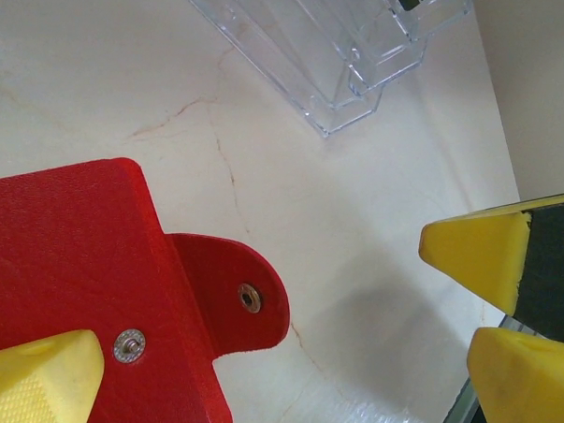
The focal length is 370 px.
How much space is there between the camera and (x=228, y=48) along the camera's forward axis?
166mm

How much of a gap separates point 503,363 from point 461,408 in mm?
236

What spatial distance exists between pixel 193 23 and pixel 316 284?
0.13m

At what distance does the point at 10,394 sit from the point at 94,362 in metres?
0.03

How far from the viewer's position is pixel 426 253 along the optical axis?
0.482 feet

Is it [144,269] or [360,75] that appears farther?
[360,75]

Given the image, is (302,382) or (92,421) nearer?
(92,421)

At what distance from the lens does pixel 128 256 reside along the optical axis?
103mm

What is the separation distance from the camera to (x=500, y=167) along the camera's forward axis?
437mm

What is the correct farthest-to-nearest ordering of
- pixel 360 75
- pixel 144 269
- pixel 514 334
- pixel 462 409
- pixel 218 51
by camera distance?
1. pixel 462 409
2. pixel 360 75
3. pixel 218 51
4. pixel 144 269
5. pixel 514 334

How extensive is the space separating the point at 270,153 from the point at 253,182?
0.062ft

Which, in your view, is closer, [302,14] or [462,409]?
[302,14]

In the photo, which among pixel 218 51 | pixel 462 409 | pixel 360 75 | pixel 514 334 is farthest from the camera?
pixel 462 409

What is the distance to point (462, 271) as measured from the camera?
0.13 m

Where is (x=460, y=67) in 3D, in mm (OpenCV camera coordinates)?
(191, -153, 391)

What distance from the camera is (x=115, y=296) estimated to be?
10.0 centimetres

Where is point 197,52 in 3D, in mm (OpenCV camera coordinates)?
(-36, -67, 154)

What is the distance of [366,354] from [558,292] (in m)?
0.11

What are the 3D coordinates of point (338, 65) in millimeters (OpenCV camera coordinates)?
(35, -90, 226)

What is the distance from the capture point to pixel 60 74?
11.5cm

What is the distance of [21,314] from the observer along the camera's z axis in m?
0.09

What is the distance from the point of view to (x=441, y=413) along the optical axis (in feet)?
0.83

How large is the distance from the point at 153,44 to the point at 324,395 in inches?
6.79
